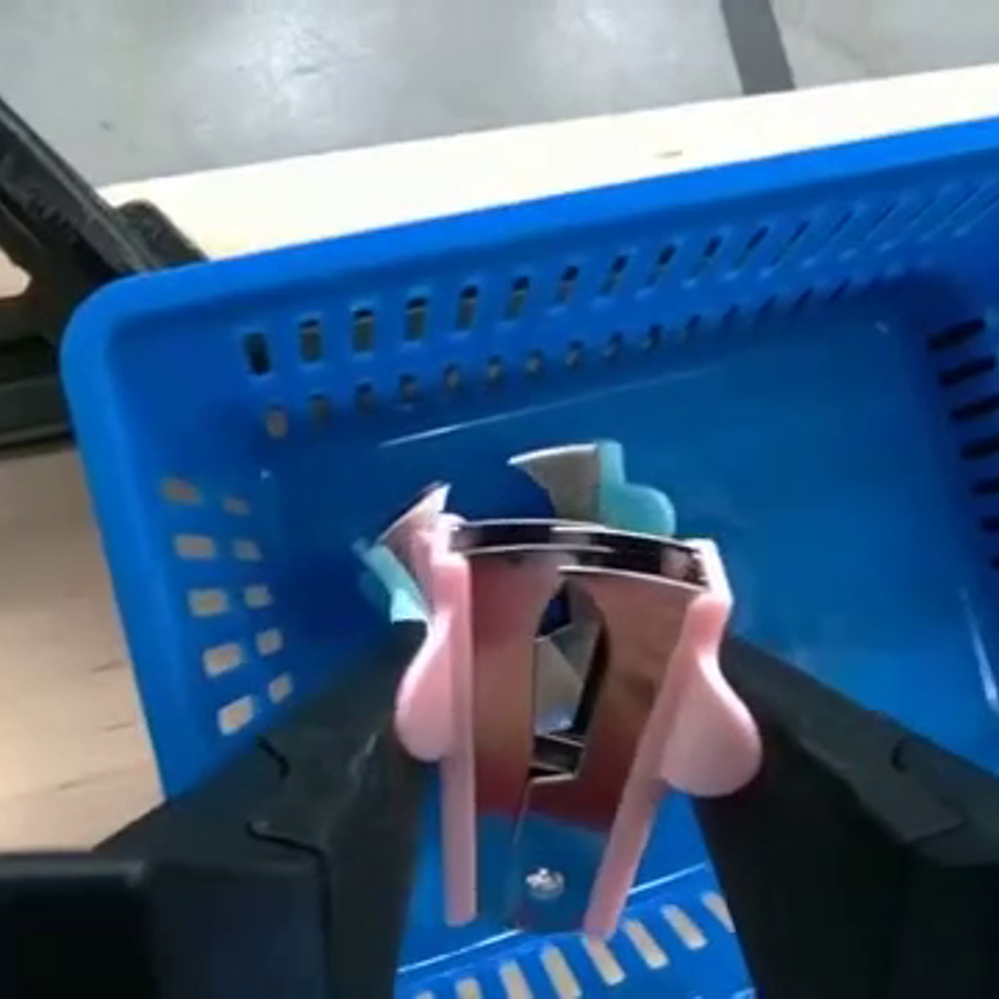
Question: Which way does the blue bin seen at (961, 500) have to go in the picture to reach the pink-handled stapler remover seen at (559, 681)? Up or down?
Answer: Down.

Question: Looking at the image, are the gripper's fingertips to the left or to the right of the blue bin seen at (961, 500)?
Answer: Left.

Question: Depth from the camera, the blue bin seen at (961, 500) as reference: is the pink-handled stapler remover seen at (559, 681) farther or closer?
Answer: Closer.

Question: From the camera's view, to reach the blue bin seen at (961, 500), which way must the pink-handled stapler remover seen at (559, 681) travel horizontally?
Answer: Right.

